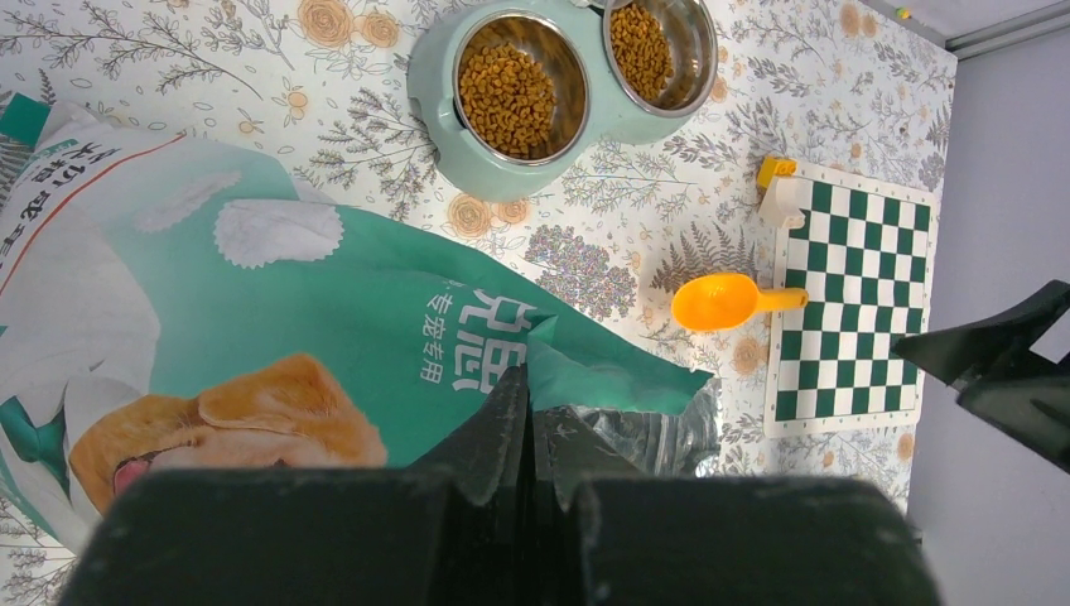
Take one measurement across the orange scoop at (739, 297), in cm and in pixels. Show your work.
True size ≈ 5.2 cm
Endpoints: (736, 272), (742, 322)
Size in the image = √((742 - 736)² + (322 - 272)²) = 50 px
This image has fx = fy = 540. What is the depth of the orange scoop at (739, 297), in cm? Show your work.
Depth = focal length × true size / size in the image = 540 × 5.2 / 50 = 56.2 cm
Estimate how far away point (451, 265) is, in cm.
19.0
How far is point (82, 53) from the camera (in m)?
0.346
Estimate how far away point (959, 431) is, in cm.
77.5
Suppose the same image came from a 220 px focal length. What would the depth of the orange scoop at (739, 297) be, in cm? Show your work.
Depth = focal length × true size / size in the image = 220 × 5.2 / 50 = 22.9 cm
